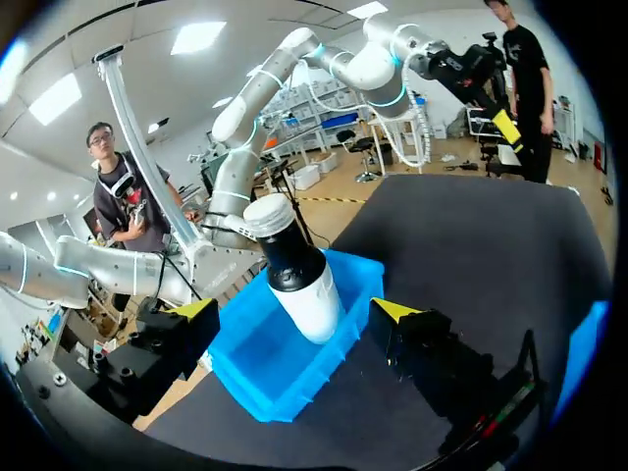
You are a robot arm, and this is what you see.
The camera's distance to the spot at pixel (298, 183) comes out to 2876 mm.
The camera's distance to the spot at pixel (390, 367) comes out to 188 mm.
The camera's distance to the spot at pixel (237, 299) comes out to 280 mm.
